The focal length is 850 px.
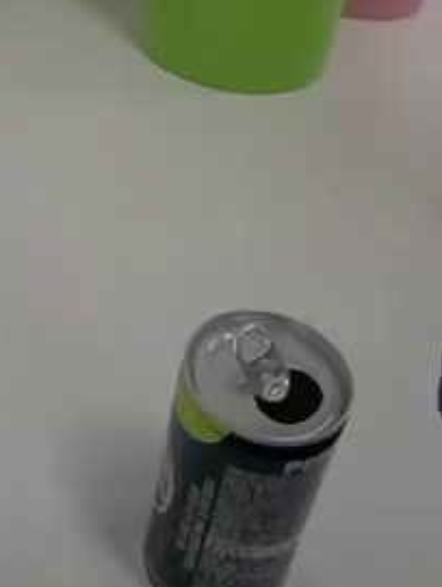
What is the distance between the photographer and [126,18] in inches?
26.84

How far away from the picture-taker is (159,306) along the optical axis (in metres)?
0.436

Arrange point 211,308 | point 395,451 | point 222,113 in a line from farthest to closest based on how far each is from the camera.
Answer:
point 222,113 → point 211,308 → point 395,451

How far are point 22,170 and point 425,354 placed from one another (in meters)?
0.248

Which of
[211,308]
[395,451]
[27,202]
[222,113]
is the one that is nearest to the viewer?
[395,451]

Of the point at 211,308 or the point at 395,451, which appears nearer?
the point at 395,451

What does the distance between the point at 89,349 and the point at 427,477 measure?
156 millimetres

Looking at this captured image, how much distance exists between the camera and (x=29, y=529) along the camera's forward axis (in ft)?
1.099

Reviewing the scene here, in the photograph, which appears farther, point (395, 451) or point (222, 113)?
point (222, 113)

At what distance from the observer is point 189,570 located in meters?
0.302

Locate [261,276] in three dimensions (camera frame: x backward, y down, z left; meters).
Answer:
(-0.466, -0.010, -0.021)

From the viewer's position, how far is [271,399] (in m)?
0.270

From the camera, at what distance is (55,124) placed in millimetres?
544

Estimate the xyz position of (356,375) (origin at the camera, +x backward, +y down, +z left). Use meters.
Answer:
(-0.424, 0.037, -0.063)

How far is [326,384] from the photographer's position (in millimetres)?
275

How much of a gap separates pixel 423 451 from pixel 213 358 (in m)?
0.159

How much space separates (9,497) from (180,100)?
0.336m

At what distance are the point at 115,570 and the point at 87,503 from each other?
2.9cm

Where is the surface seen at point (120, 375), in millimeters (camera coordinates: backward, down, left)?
(-398, 36, 46)

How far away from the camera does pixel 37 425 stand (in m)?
0.370

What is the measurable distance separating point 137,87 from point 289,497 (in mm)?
395

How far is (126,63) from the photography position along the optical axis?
622 mm
